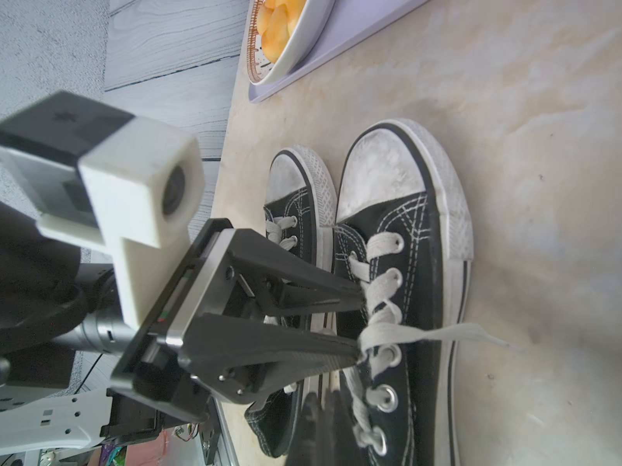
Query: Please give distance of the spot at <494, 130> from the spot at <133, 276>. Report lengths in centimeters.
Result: 17.3 cm
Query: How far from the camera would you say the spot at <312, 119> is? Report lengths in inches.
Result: About 11.2 in.
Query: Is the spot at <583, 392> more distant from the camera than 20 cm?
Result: Nope
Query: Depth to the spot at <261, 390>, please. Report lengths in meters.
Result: The depth is 0.134 m.
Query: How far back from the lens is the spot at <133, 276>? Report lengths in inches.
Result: That's 3.9 in.
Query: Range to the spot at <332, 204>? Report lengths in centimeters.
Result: About 21.7 cm.
